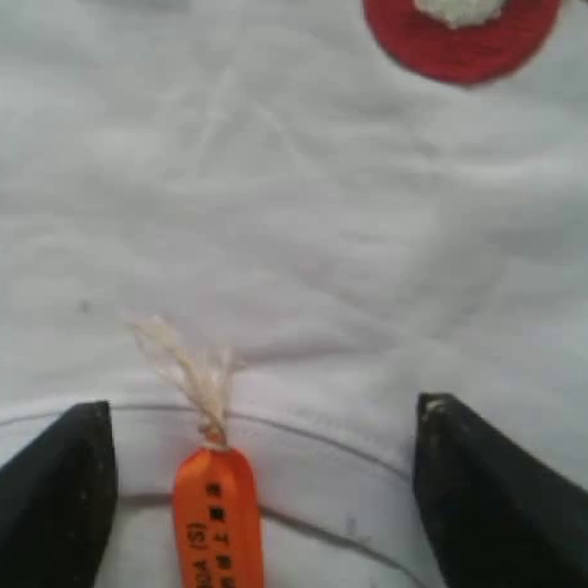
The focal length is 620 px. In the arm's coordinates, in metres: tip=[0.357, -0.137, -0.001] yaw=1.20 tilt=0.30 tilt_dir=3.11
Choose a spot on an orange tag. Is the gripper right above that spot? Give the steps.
Orange tag: pixel (215, 522)
Spot straight below the gripper: (270, 418)
Offset right in the picture: about -0.010 m
Offset up in the picture: about -0.017 m
Picture right, in the arm's axes = (cos(yaw), sin(yaw)) = (cos(1.20), sin(1.20)) = (0.362, 0.932)
Picture up, in the arm's axes = (-sin(yaw), cos(yaw)) = (-0.932, 0.362)
Move = offset right * picture right + offset up * picture up = -0.010 * (0.362, 0.932) + (-0.017) * (-0.932, 0.362) = (0.012, -0.015) m
Goal = tip + move = (0.357, -0.137) + (0.012, -0.015) = (0.369, -0.152) m
Distance to move = sqrt(0.012^2 + (-0.015)^2) = 0.019 m
Lined up (within 0.02 m)? 0.019 < 0.02, so yes
